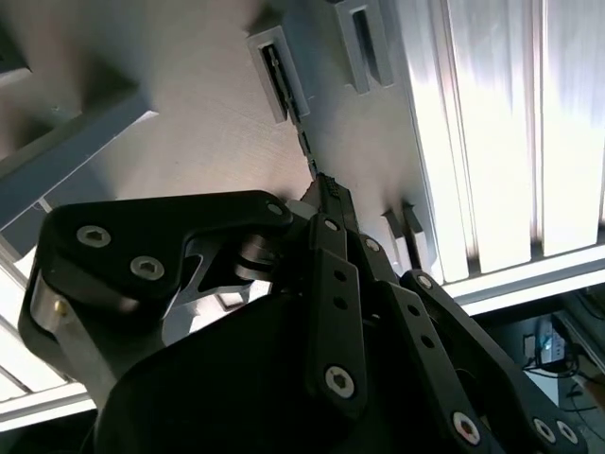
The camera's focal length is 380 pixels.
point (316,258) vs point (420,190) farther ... point (420,190)
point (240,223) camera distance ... 10 centimetres
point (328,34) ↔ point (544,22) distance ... 10 centimetres
